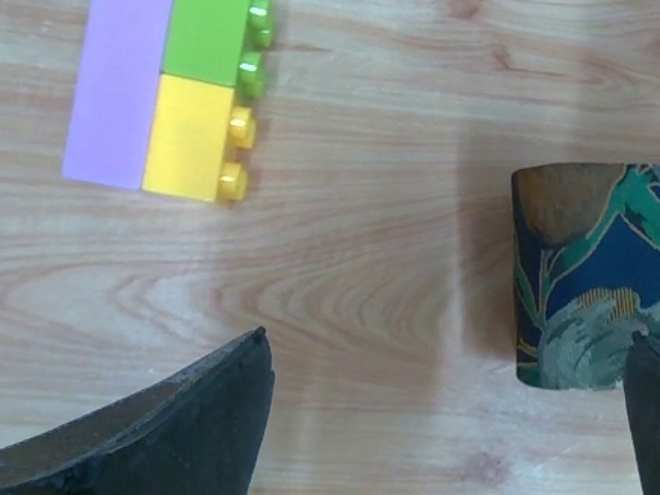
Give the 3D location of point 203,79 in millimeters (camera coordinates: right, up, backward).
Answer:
(-33, 45, -185)

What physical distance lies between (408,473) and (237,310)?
0.258 feet

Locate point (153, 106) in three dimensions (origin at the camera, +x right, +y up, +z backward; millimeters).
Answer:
(-45, 37, -184)

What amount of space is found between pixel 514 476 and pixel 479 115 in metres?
0.126

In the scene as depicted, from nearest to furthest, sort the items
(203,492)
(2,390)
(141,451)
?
(141,451)
(203,492)
(2,390)

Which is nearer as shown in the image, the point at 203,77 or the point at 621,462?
the point at 203,77

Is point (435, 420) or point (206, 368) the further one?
point (435, 420)

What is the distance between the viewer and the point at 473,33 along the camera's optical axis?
0.714ft

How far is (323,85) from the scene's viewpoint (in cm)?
21.7

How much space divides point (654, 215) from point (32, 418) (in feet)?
0.635

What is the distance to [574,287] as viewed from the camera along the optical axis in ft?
0.546

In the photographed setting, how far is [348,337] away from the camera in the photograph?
8.55 inches

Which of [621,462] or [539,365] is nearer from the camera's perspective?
[539,365]

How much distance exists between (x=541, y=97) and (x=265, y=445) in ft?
0.490

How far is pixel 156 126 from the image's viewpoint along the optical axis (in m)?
0.184

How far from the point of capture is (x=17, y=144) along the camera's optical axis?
0.216 meters

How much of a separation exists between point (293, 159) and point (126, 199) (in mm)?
52

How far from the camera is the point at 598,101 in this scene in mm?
219

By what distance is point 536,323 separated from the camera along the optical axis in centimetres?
17.3

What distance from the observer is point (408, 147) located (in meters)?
0.217

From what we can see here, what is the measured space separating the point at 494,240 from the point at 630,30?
90 mm

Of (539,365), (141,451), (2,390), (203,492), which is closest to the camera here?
(141,451)

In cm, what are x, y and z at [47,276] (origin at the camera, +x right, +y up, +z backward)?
(-8.4, -0.9, -21.6)
